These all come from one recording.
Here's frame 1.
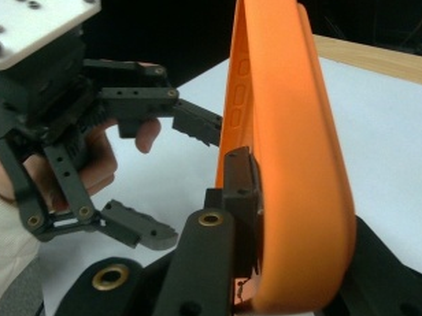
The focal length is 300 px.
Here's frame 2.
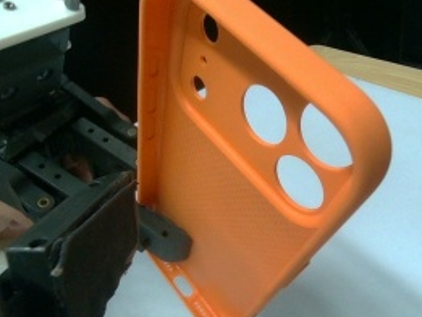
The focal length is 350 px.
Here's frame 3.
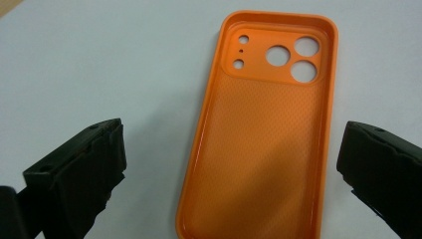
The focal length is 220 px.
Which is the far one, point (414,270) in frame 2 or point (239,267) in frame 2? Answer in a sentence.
Point (414,270) in frame 2 is farther.

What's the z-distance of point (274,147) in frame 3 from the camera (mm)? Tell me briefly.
Approximately 131mm.

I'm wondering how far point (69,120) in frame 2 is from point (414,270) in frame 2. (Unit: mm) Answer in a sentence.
My estimate is 259mm.

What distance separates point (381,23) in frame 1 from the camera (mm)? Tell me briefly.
1395mm or so.

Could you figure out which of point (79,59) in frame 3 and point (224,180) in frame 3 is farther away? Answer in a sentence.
Point (79,59) in frame 3 is the farther one.

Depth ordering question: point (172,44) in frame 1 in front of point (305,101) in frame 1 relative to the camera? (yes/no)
no

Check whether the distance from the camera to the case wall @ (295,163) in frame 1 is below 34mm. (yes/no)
no

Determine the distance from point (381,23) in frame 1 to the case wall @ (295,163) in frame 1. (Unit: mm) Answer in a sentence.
The distance is about 1697mm.

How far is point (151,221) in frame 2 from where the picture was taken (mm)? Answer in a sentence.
The camera is 164mm from point (151,221) in frame 2.

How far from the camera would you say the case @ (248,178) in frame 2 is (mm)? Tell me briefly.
About 112mm.

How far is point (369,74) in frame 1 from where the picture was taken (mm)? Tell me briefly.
419mm from the camera.

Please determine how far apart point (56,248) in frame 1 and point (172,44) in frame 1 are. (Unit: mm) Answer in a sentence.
I get 841mm.

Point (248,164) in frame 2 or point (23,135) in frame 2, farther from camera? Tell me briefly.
Looks like point (23,135) in frame 2.

